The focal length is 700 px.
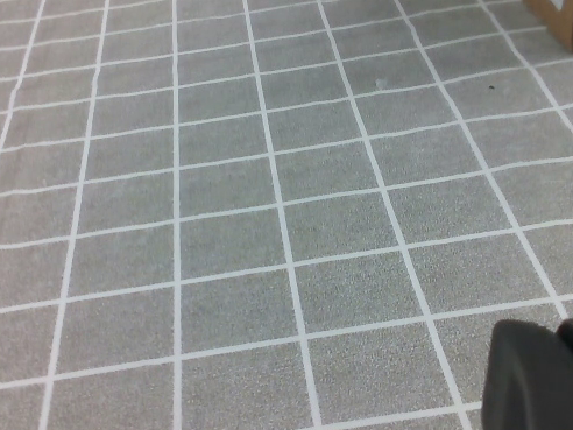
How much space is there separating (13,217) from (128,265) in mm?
73

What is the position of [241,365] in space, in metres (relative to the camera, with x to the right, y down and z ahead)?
(-0.016, 0.055, 0.259)

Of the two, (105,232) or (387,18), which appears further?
(387,18)

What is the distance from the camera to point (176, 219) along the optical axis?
1.061ft

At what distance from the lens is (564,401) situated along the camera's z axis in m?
0.091

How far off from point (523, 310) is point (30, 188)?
23.7cm

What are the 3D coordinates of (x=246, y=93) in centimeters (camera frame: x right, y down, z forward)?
(-2.3, -6.8, 39.7)

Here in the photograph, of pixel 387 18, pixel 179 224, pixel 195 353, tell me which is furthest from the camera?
pixel 387 18

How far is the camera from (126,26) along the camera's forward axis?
47.3 cm

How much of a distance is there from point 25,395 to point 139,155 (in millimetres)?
145

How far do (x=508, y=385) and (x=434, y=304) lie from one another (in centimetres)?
17.2

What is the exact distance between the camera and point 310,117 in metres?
0.374

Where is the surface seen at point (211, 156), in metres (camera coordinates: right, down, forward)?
(-0.038, -0.029, 0.357)

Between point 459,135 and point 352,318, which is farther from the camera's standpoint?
point 459,135

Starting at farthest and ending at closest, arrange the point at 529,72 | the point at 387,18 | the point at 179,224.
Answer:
the point at 387,18, the point at 529,72, the point at 179,224

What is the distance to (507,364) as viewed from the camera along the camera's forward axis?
0.345 ft

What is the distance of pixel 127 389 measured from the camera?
25.6 cm

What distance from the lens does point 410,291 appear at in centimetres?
27.7

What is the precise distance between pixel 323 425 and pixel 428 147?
0.159 meters

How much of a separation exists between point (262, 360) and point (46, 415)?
79mm

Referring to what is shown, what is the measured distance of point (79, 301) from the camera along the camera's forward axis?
0.291 meters

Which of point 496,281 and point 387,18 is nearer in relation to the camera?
point 496,281

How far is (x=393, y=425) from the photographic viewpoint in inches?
9.23
